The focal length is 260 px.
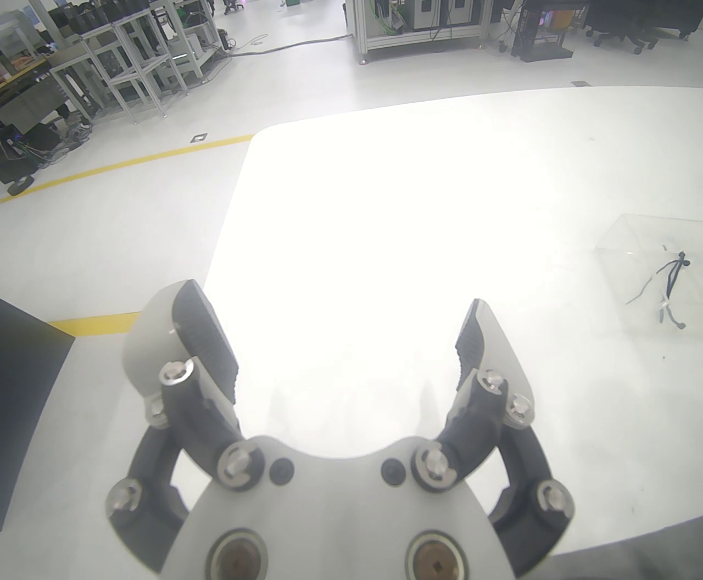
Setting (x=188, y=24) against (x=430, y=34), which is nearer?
(x=430, y=34)

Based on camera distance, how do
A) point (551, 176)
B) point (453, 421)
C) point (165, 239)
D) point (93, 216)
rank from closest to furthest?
point (453, 421), point (551, 176), point (165, 239), point (93, 216)

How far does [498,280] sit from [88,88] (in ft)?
15.241

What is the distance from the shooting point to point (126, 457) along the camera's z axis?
2.760 feet

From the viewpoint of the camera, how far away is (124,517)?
0.190ft

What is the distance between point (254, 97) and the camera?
7.867 ft

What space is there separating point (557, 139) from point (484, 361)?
442 millimetres

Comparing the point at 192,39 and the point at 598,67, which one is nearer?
the point at 598,67

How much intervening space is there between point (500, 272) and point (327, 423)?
8.12 inches

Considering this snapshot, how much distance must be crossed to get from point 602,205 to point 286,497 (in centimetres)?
40.1

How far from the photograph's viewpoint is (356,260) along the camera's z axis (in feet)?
0.913

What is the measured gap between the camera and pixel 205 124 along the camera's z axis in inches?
87.44

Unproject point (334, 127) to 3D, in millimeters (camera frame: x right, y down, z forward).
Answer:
(-12, -283, 452)

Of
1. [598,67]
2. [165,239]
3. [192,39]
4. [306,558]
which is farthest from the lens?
[192,39]

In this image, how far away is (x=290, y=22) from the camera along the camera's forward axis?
381.5cm

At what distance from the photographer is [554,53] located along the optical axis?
7.074 feet

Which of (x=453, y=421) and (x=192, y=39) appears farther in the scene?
(x=192, y=39)

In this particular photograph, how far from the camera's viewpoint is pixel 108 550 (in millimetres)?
695

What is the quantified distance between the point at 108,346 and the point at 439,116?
1.461 meters

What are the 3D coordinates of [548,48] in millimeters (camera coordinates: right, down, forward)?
(1908, -2228, 2162)

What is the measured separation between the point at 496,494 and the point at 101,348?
4.886 feet

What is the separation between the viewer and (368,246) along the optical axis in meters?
0.286

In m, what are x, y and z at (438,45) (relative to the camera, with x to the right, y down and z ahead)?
(0.999, -2.536, 2.570)
